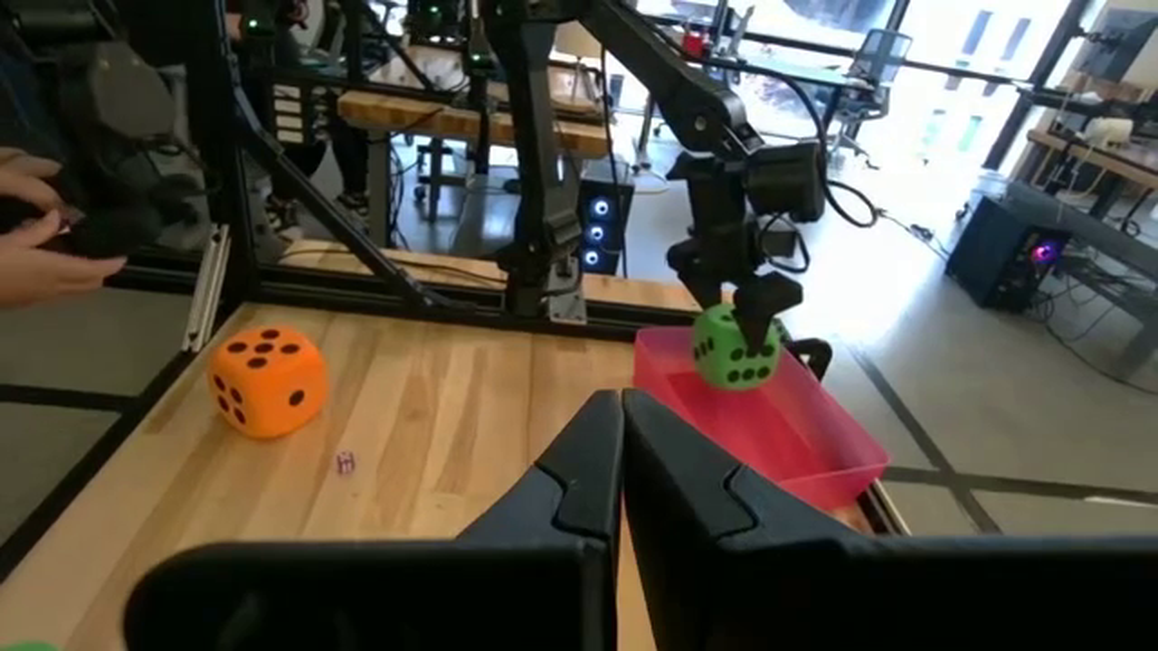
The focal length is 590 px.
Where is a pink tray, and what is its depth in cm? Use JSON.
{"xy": [782, 425], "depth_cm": 70.7}
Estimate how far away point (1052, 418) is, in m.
2.327
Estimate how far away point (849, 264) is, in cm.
332.8
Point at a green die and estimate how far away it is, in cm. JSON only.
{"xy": [733, 367], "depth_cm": 66.1}
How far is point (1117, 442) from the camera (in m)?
2.257
